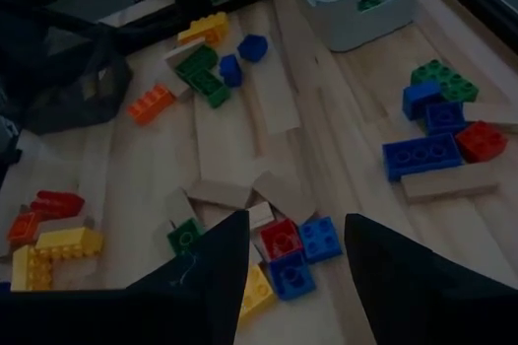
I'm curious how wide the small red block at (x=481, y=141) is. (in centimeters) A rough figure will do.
4 centimeters
